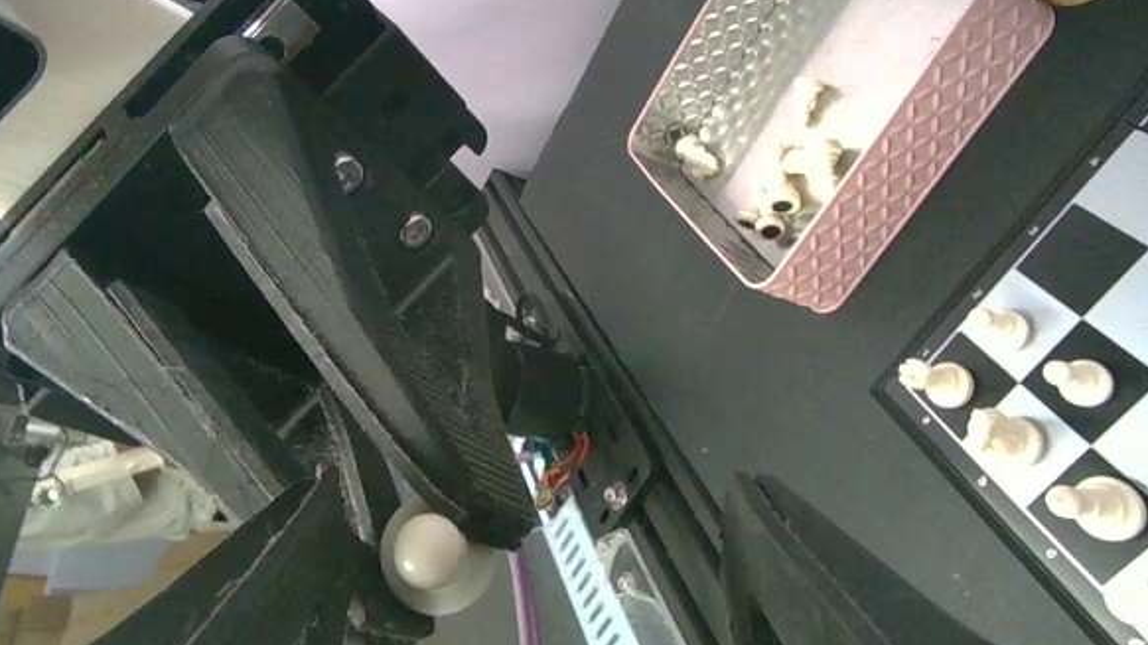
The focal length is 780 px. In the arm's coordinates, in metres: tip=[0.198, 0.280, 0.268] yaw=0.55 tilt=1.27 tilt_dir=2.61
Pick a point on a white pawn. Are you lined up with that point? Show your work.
White pawn: pixel (1083, 381)
Where the gripper would land, going straight down: (535, 513)
Offset right in the picture ≈ -0.021 m, after correcting for the viewing angle (in raw pixels, the point is right of the landing spot)
Offset up in the picture ≈ 0.074 m
Picture right, in the arm's axes = (cos(yaw), sin(yaw)) = (cos(0.55), sin(0.55)) = (0.853, 0.523)
Picture up, in the arm's axes = (-sin(yaw), cos(yaw)) = (-0.523, 0.853)
Move = offset right * picture right + offset up * picture up = -0.021 * (0.853, 0.523) + 0.074 * (-0.523, 0.853) = (-0.057, 0.052) m
Goal = tip + move = (0.198, 0.280) + (-0.057, 0.052) = (0.141, 0.332) m
Length of the move = sqrt((-0.057)^2 + 0.052^2) = 0.077 m
Lined up (within 0.02 m)? 0.077 >= 0.02, so no
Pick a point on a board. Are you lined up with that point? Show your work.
Board: pixel (1076, 273)
Where the gripper would land, going straight down: (535, 513)
Offset right in the picture ≈ -0.013 m, after correcting for the viewing angle (in raw pixels, the point is right of the landing spot)
Offset up in the picture ≈ 0.116 m
Picture right, in the arm's axes = (cos(yaw), sin(yaw)) = (cos(0.55), sin(0.55)) = (0.853, 0.523)
Picture up, in the arm's axes = (-sin(yaw), cos(yaw)) = (-0.523, 0.853)
Move = offset right * picture right + offset up * picture up = -0.013 * (0.853, 0.523) + 0.116 * (-0.523, 0.853) = (-0.072, 0.092) m
Goal = tip + move = (0.198, 0.280) + (-0.072, 0.092) = (0.126, 0.372) m
Length of the move = sqrt((-0.072)^2 + 0.092^2) = 0.117 m
Lined up (within 0.02 m)? 0.117 >= 0.02, so no
